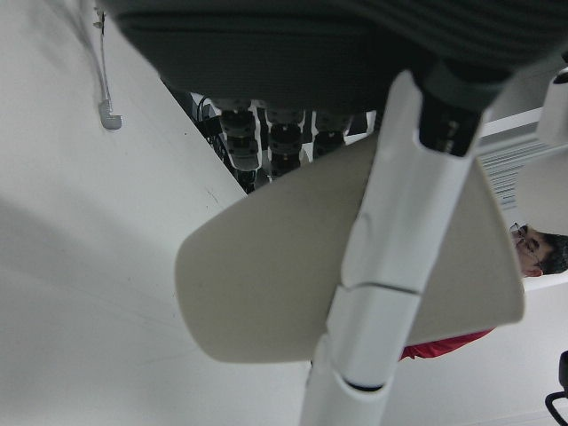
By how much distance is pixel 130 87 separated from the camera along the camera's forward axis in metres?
0.55

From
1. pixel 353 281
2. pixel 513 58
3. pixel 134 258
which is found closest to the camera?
pixel 513 58

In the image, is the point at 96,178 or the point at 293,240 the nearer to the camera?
the point at 293,240

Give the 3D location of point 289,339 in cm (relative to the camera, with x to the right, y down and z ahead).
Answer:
(0.1, 3.8, 12.1)

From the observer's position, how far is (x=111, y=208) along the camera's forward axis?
44.2cm

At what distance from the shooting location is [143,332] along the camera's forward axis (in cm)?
44.0

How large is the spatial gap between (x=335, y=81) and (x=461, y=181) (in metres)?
0.03

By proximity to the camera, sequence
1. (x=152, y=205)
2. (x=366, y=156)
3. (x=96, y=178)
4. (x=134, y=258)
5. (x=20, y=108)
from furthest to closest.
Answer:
(x=152, y=205), (x=134, y=258), (x=96, y=178), (x=20, y=108), (x=366, y=156)

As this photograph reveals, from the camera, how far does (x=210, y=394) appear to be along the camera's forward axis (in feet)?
1.80

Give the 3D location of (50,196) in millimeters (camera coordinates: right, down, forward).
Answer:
(-206, -13, 359)

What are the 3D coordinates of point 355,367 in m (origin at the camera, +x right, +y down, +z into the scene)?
(0.015, 0.033, 0.088)

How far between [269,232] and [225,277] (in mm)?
20

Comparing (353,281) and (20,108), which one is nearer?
(353,281)

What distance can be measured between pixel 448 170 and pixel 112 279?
40.2 centimetres

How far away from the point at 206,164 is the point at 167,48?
70.8 cm

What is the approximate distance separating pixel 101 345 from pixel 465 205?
367 mm

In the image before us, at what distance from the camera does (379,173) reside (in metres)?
0.08

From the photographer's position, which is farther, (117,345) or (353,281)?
(117,345)

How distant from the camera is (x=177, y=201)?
0.60 metres

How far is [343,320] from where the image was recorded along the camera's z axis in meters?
0.09

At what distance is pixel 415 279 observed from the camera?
0.267 feet

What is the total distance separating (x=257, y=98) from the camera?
9.2cm
